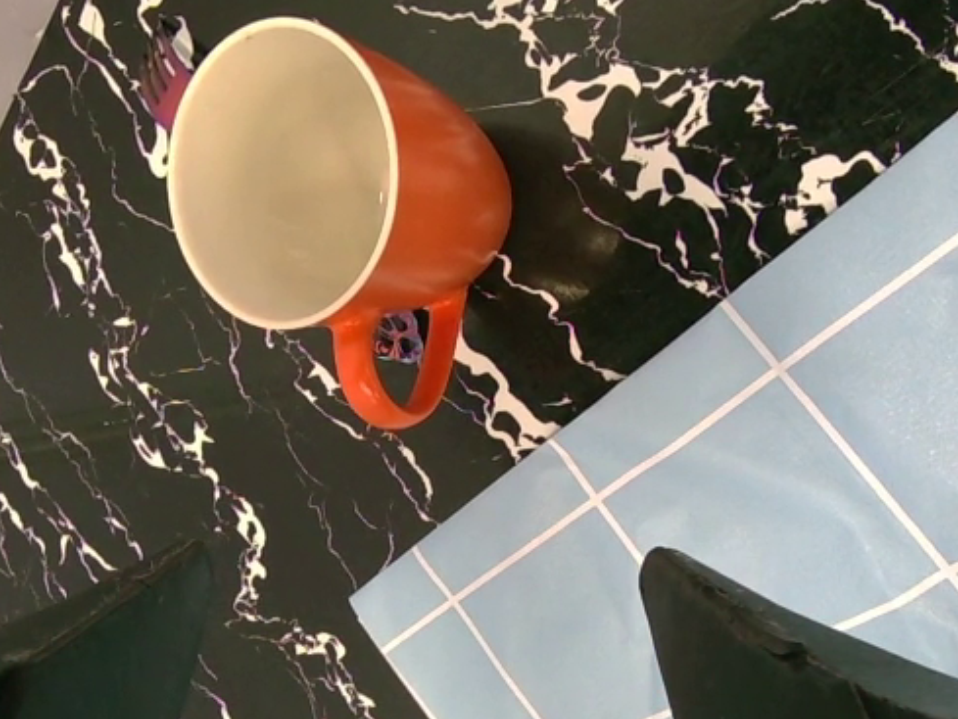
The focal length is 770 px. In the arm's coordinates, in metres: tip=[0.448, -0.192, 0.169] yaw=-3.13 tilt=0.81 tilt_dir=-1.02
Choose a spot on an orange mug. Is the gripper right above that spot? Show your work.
Orange mug: pixel (339, 198)
Going straight down, the gripper lands at: (625, 449)
Offset right in the picture ≈ -0.105 m
Offset up in the picture ≈ 0.090 m
Picture right, in the arm's axes = (cos(yaw), sin(yaw)) = (cos(-3.13), sin(-3.13)) = (-1.000, -0.012)
Picture up, in the arm's axes = (-sin(yaw), cos(yaw)) = (0.012, -1.000)
Move = offset right × picture right + offset up × picture up = -0.105 × (-1.000, -0.012) + 0.090 × (0.012, -1.000) = (0.106, -0.089) m
Target = tip + move = (0.448, -0.192) + (0.106, -0.089) = (0.554, -0.281) m
Distance to move = √(0.106² + (-0.089)²) = 0.138 m
Lined up (within 0.02 m)? 0.138 ≥ 0.02, so no
